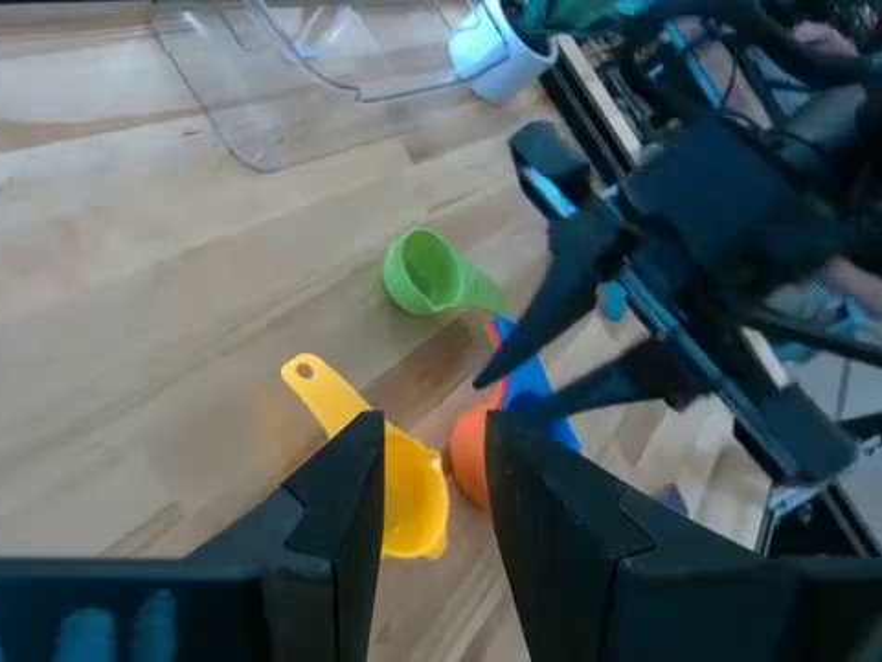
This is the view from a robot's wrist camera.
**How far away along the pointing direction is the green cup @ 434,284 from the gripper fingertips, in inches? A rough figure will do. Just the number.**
14

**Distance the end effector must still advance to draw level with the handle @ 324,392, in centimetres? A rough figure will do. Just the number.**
22

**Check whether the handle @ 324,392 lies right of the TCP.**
no

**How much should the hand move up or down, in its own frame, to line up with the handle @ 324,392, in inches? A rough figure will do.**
4 down

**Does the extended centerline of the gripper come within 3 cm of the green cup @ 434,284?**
no

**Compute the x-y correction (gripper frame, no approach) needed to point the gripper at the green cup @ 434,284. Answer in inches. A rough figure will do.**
1 right, then 3 down

